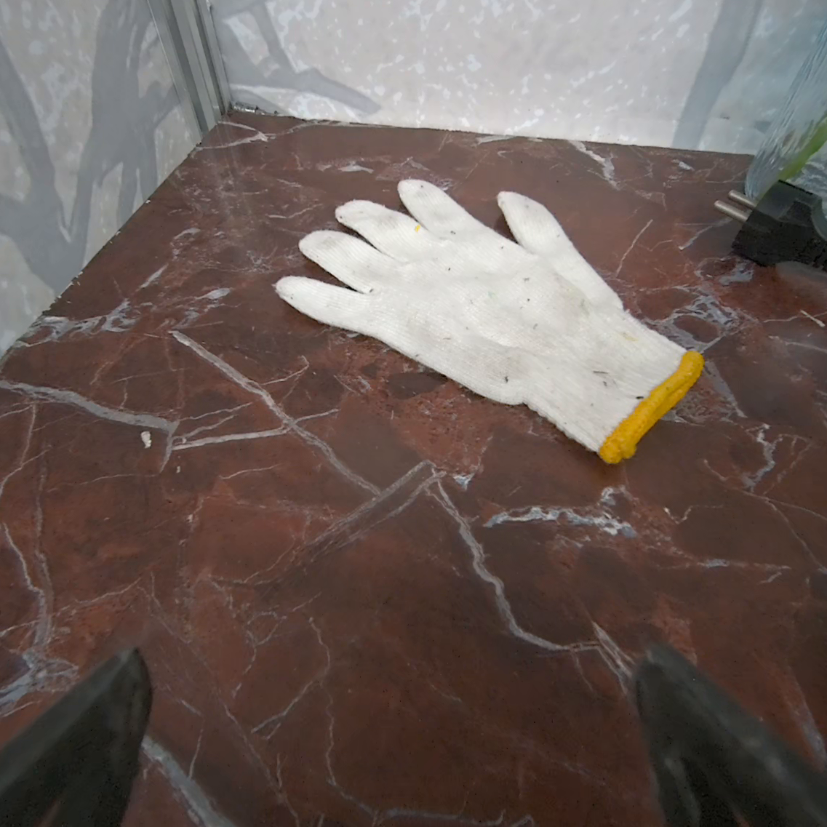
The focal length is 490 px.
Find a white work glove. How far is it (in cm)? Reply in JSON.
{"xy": [502, 313], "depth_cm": 24.0}
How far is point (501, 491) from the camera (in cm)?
19.5
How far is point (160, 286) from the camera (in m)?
0.276
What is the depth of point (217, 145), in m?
0.372
